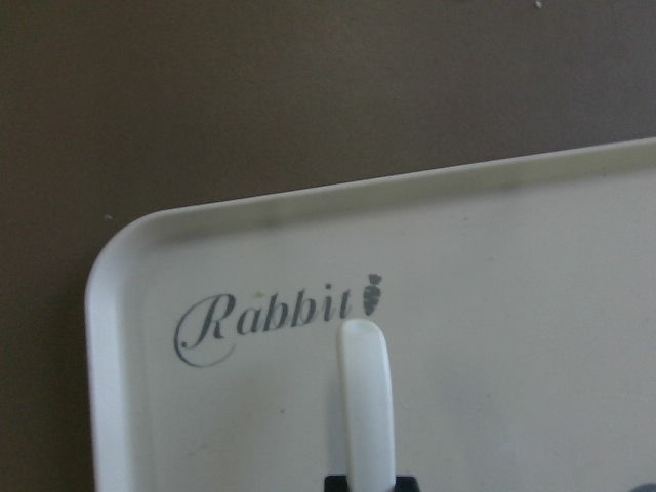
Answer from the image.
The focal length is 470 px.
Input: Tell me how far it is between the surface at 45,233 and the surface at 536,271. (Unit: centimetres) A rough figure will do. Leave out the unit.
Output: 21
Input: How much is the distance from the surface at 304,174 to the surface at 461,187 in centimetres? A rough figure will do. Leave out the unit.
Output: 7
Input: From where this photo was taken, how far away is the surface at 536,271 in centimetres? A rough figure will do. Leave out the unit.
Output: 20
Input: Estimate how far from the lens the surface at 23,422 is. (Unit: centimetres) A rough figure will do. Leave out the unit.
Output: 19
Input: Could you estimate how far the surface at 45,233 is from the camera in centimetres? A rough figure will do. Leave out the unit.
Output: 20
Input: Tell me how far into the scene the surface at 304,174 sits, measured from the camera. (Unit: centimetres) A rough figure will do. Leave out the unit.
Output: 21
Input: Estimate how far from the lens the surface at 461,187 is. (Unit: centimetres) A rough figure will do. Leave out the unit.
Output: 20
